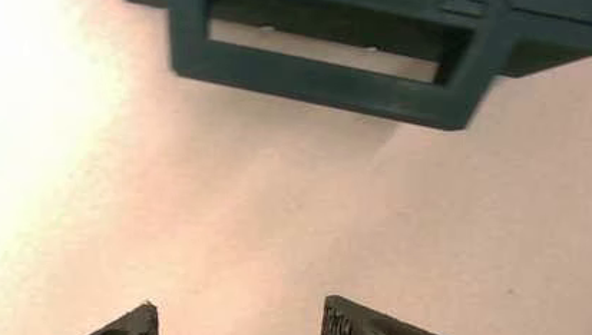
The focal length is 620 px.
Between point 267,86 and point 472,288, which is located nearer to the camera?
point 267,86

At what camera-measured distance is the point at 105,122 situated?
1.067 ft

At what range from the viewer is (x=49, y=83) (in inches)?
12.70

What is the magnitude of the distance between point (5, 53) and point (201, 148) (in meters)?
0.12

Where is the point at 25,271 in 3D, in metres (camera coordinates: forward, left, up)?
(0.324, 0.150, -0.057)

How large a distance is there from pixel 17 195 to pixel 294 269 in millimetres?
156

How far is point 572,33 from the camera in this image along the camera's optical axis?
253mm

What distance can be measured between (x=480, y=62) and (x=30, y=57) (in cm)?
22.3

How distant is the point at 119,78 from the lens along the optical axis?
32.5 cm

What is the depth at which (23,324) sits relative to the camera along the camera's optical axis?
0.32 m

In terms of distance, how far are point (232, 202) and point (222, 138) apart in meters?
0.04

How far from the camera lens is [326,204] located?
1.096 ft

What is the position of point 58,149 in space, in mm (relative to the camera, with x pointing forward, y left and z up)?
(324, 129, 10)

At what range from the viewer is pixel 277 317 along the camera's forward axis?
33.4 cm

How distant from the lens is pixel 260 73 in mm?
246

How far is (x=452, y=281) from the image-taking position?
0.34m

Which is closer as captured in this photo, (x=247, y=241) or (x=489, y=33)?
(x=489, y=33)

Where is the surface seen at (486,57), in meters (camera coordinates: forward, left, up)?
(0.250, -0.070, 0.040)

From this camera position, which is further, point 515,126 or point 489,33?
point 515,126

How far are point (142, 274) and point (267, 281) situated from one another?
0.223 feet

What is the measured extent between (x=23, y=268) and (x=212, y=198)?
113mm
